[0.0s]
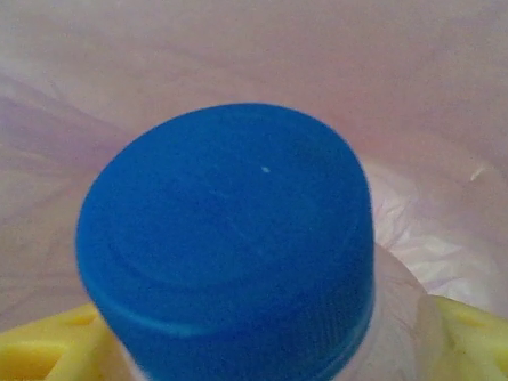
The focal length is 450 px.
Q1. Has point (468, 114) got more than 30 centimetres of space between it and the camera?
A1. no

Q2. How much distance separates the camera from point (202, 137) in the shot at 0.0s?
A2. 7.3 centimetres

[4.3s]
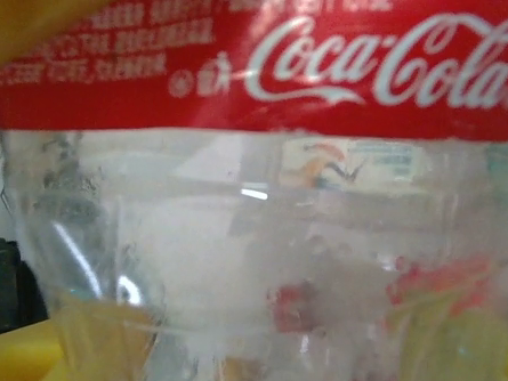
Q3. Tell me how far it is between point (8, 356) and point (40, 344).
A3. 0.5 centimetres

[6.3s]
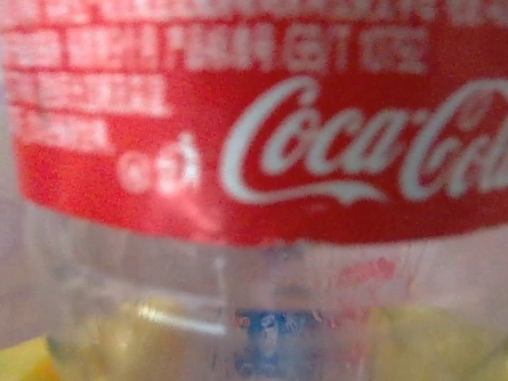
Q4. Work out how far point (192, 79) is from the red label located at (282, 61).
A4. 2.2 centimetres

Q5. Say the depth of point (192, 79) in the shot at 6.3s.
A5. 10.7 centimetres

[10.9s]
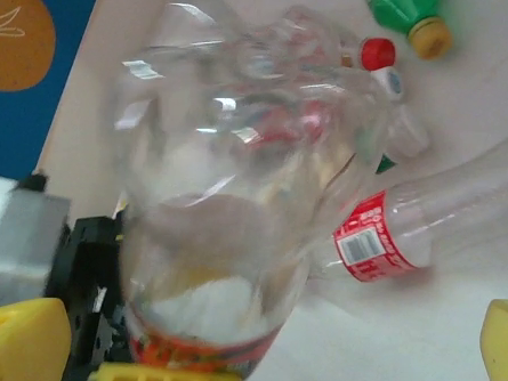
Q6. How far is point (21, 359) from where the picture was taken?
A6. 8.2 centimetres

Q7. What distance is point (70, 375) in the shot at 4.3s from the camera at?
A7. 6.5 centimetres

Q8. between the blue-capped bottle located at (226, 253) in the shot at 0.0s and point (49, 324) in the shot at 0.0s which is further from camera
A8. point (49, 324) in the shot at 0.0s

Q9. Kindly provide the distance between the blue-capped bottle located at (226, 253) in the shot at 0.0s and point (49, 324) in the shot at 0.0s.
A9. 4.2 centimetres

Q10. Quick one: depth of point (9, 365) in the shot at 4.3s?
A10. 7.4 centimetres

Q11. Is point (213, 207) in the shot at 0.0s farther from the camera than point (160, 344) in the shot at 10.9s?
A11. no

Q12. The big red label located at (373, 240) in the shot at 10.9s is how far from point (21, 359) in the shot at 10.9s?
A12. 26.3 centimetres

